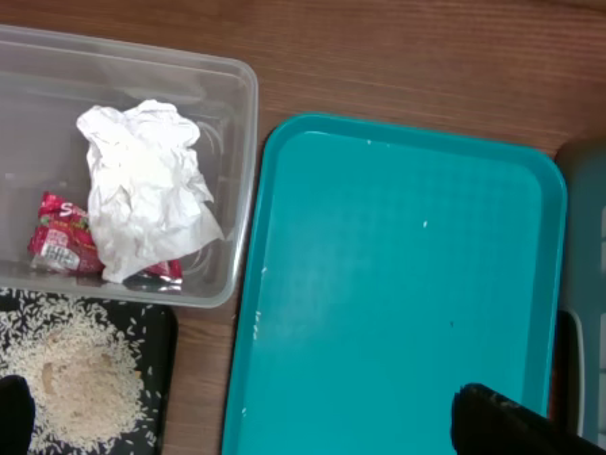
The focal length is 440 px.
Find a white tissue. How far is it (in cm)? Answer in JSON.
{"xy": [154, 225], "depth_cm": 37.7}
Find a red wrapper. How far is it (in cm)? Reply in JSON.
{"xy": [61, 248], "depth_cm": 37.7}
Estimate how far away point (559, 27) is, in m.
0.457
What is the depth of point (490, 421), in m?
0.082
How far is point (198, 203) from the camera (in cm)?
38.7
